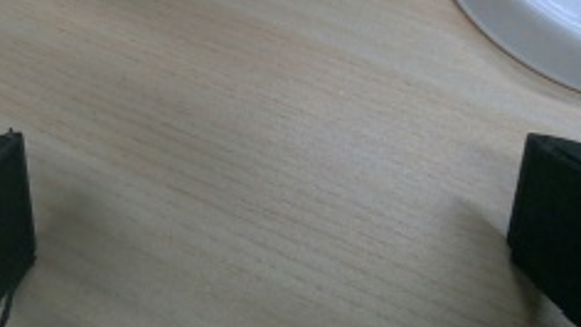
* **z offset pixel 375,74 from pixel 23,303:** 2.8 cm
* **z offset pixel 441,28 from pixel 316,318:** 2.9 cm
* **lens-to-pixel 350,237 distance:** 10.5 cm
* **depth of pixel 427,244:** 10.6 cm
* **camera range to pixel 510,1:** 11.9 cm
